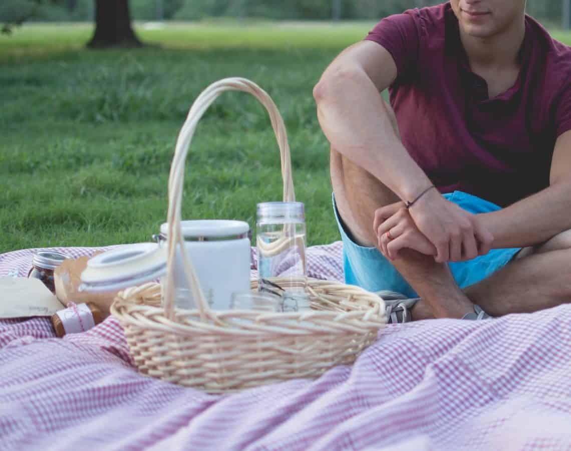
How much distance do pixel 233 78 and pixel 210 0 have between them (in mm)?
28791

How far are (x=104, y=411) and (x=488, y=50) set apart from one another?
1741 millimetres

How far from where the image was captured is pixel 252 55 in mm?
11703

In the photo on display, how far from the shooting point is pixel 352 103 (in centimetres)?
256

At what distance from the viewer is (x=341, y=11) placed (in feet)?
96.2

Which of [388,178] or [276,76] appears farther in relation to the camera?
[276,76]

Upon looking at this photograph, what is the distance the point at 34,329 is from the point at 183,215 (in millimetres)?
1878

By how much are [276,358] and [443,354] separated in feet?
1.46

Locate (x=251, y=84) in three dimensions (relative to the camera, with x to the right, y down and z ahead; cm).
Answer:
(-9, -36, 221)

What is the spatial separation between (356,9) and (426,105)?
26542 mm

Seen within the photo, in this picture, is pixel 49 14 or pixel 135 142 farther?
pixel 49 14

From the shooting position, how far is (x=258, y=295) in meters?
2.11

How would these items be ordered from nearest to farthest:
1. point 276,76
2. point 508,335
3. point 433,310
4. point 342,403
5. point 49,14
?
1. point 342,403
2. point 508,335
3. point 433,310
4. point 276,76
5. point 49,14

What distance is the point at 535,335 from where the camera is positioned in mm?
2199

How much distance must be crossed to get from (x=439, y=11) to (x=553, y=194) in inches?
31.5

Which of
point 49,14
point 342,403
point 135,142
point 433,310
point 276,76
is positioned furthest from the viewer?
point 49,14

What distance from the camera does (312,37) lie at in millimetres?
17203

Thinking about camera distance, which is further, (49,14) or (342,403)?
(49,14)

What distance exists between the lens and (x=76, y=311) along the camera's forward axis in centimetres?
252

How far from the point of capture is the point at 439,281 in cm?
259

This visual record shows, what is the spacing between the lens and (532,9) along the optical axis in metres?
25.6

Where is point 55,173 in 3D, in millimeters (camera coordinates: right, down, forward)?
(-1371, -312, 5199)

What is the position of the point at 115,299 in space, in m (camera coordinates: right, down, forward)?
(-0.42, 0.18, 2.15)
